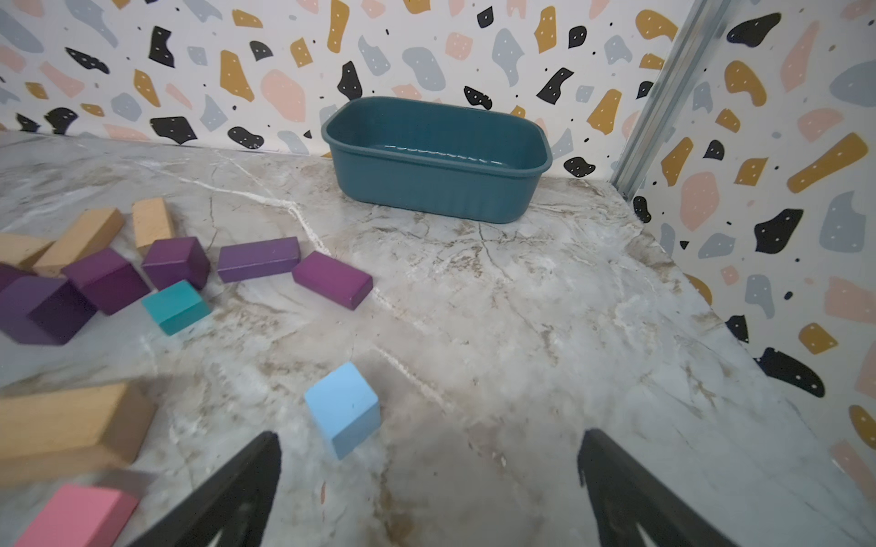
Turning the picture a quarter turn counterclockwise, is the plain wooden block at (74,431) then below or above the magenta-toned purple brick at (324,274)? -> below
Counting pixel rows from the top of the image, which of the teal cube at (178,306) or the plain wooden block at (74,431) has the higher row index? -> the plain wooden block
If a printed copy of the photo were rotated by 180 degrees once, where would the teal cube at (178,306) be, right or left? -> right
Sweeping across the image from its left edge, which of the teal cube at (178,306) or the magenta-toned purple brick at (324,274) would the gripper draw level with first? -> the teal cube
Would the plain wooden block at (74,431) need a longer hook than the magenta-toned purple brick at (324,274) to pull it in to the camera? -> no
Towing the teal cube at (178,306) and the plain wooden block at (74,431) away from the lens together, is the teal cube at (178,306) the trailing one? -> no
